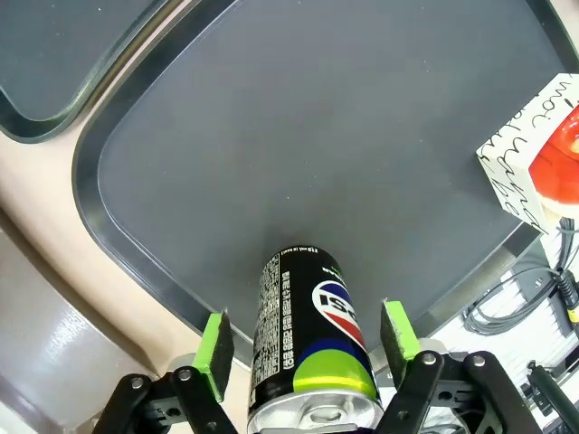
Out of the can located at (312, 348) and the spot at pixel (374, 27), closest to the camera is the can located at (312, 348).
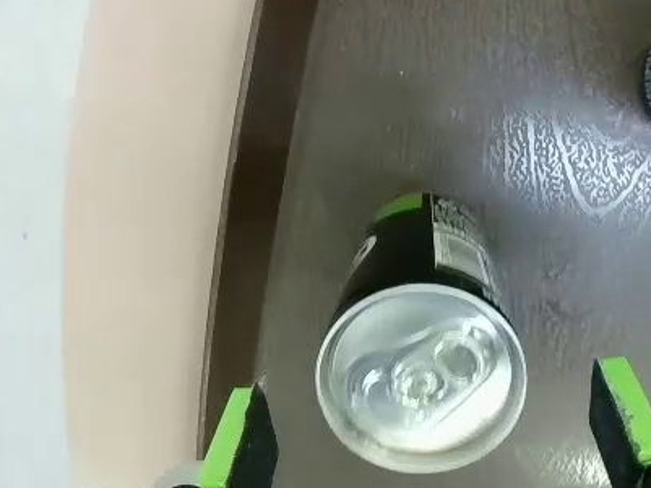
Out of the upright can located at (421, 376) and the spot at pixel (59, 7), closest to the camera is the upright can located at (421, 376).
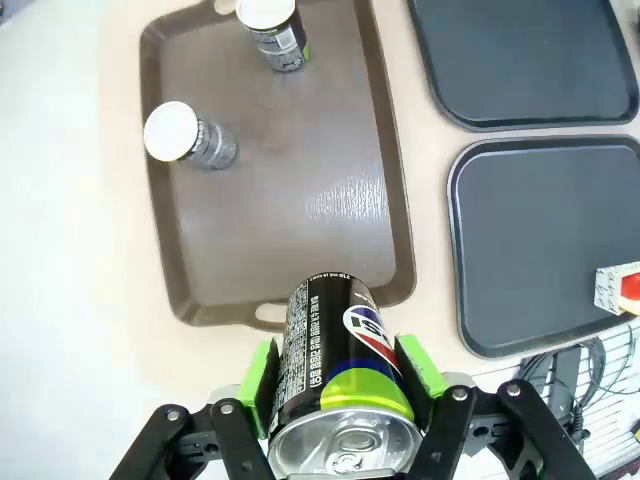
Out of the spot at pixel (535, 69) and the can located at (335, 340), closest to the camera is the can located at (335, 340).
